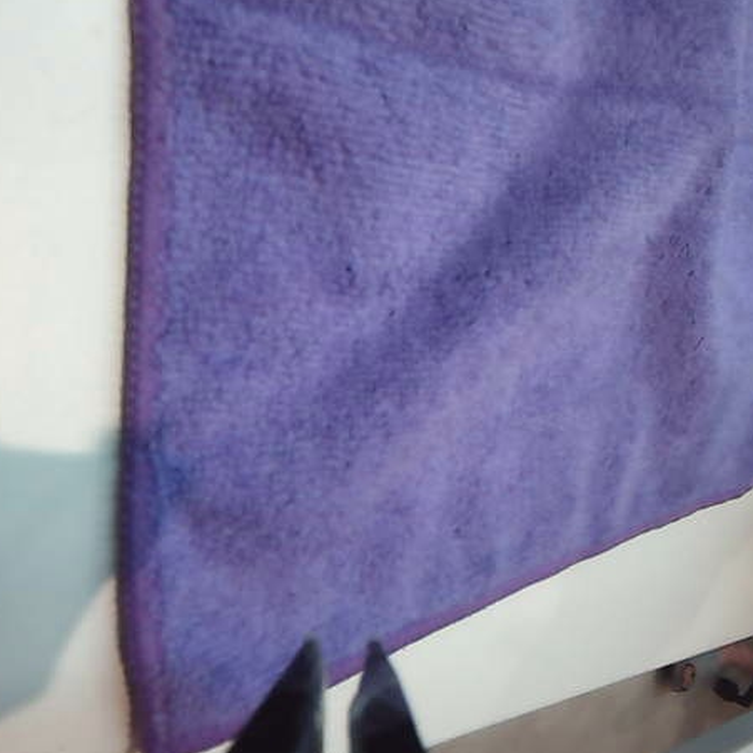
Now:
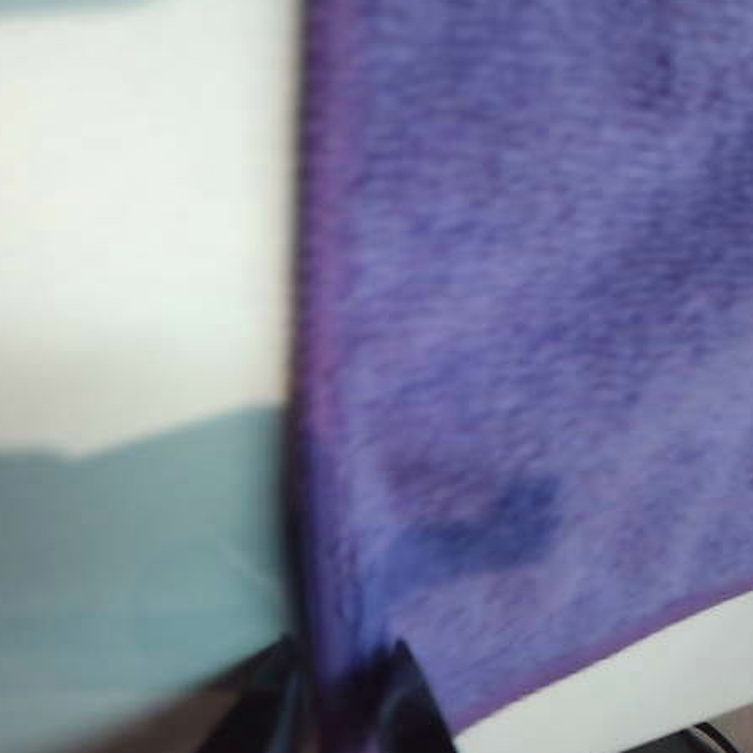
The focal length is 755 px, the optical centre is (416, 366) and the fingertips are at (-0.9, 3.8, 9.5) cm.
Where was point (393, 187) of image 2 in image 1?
[184, 338]
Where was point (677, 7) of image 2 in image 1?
[351, 241]
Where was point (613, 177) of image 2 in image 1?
[325, 332]
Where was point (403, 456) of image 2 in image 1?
[198, 506]
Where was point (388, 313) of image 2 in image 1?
[185, 409]
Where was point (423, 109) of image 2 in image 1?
[200, 295]
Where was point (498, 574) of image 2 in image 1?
[269, 590]
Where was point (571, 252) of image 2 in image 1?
[304, 376]
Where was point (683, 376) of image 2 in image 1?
[380, 451]
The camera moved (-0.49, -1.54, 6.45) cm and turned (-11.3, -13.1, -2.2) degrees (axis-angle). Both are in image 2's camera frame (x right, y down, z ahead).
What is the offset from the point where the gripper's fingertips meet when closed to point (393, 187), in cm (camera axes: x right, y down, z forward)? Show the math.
Match in image 1: (184, 338)
Lens distortion: small, but the parallax is too slight for a reliable depth
Depth ≈ 8.3 cm
Right of the camera = (x - centre x) * depth / focal length = (393 - 416) * 8.3 / 755 = -0.3 cm
Down from the camera = (y - centre y) * depth / focal length = (187 - 366) * 8.3 / 755 = -2.0 cm
Offset = (right, down, depth) - fingertips = (-0.3, -2.0, 8.3) - (-0.9, 3.8, 9.5) = (0.6, -5.8, -1.2) cm
Between the fingers? no
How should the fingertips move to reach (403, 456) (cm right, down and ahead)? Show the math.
Match in image 1: (198, 506)
Lens distortion: small
Without the rotation = (198, 506) rotated by (11.3, 13.1, 2.2) degrees = (377, 348)
Parallax in y = 348 - 456 = -108 px
Pixels from centre = 348 - 366 = -18 px
Depth = (focal length * move down - pixels from centre * move ahead) / parallax = (755 * (-1.54) - (-18) * 6.45) / (-108) = (-1162.7 - (-116.1)) / (-108) = -1046.6 / (-108) = 9.7 cm
Right of the camera = (x - centre x) * depth / focal length = (403 - 416) * 9.7 / 755 = -0.2 cm
Down from the camera = (y - centre y) * depth / focal length = (456 - 366) * 9.7 / 755 = 1.2 cm
Offset = (right, down, depth) - fingertips = (-0.2, 1.2, 9.7) - (-0.9, 3.8, 9.5) = (0.7, -2.6, 0.2) cm
Between the fingers? no
